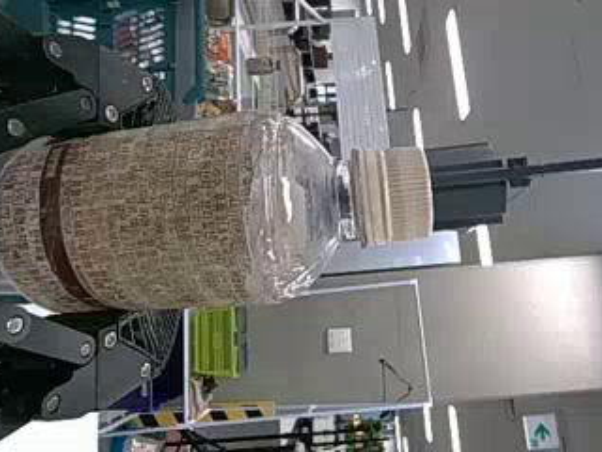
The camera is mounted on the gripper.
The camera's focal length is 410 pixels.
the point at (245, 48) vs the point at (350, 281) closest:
The point at (245, 48).
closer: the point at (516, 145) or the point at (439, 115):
The point at (516, 145).
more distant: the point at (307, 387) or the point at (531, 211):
The point at (531, 211).
